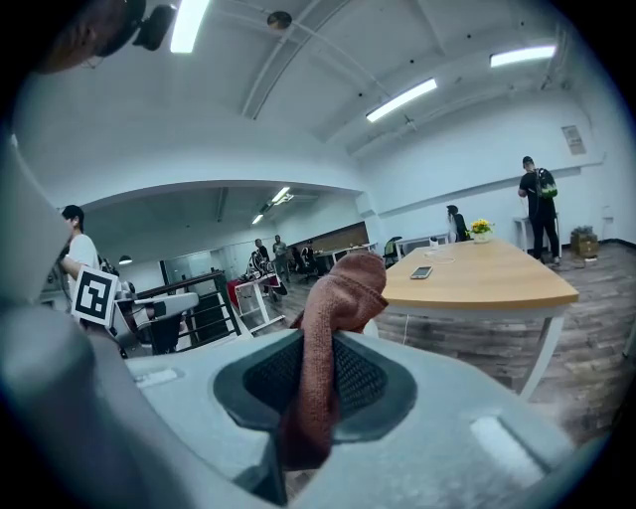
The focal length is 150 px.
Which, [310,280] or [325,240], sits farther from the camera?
[325,240]

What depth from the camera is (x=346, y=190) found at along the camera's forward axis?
10.701 ft

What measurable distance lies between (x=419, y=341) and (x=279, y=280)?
6.161ft

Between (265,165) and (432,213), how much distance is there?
344.2 cm

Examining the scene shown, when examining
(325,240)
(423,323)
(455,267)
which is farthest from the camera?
(325,240)

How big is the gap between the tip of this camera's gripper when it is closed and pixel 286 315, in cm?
252.4

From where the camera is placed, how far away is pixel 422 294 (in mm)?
460

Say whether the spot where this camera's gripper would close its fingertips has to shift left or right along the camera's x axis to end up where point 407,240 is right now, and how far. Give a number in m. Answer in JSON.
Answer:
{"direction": "right", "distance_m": 1.646}

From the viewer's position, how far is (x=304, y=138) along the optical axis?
2546 millimetres

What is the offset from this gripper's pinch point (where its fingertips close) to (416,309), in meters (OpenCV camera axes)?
(0.343, 0.132, 0.347)

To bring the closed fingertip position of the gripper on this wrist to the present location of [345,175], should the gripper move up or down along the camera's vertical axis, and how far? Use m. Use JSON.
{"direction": "up", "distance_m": 1.942}

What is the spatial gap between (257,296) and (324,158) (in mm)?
2950

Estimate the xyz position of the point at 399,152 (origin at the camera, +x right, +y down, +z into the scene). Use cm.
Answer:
(185.0, -242.0, 282.9)

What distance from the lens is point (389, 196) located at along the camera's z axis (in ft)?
11.07

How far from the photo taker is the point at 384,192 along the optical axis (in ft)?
11.28

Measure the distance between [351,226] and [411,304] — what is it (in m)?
4.30

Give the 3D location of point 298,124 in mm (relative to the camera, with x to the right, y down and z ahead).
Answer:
(-435, -2643, 2414)

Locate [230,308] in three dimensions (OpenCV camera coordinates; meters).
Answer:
(-1.124, 0.649, 1.646)

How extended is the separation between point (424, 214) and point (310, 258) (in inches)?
132.20

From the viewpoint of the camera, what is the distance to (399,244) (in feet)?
8.82

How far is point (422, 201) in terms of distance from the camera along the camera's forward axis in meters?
2.88

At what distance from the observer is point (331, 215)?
16.176ft

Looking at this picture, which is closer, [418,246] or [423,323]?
[423,323]

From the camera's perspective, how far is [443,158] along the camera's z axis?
221.5cm

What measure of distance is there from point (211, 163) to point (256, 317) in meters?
2.56

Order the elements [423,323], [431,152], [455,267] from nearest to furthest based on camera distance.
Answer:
[455,267], [423,323], [431,152]

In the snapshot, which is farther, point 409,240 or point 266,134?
point 409,240
